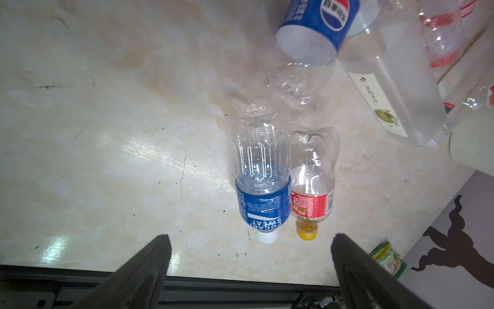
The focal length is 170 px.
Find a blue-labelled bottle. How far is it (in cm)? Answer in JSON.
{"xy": [266, 181], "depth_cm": 17.1}
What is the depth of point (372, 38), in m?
0.170
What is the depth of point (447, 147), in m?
0.375
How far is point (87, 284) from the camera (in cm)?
22.1
